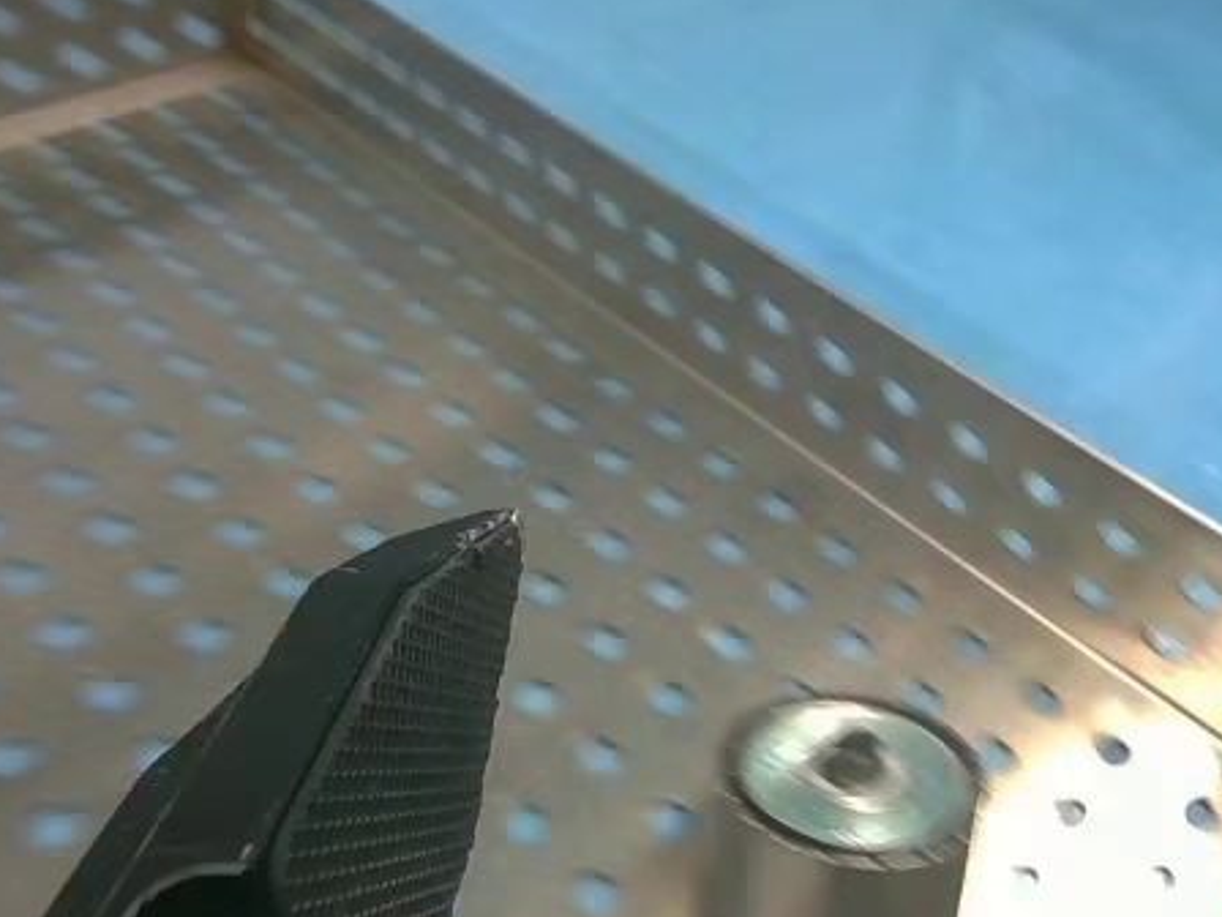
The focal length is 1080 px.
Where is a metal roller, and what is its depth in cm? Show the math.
Location: (844, 809)
Endpoints: (713, 830), (963, 871)
Size in the image = √((963 − 713)² + (871 − 830)²) = 253 px
True size ≈ 4.0 cm
Distance from the camera = focal length × true size / size in the image = 1080 × 4.0 / 253 = 17.1 cm
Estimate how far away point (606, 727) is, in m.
0.20
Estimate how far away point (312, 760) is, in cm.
6.3
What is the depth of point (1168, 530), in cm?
22.9
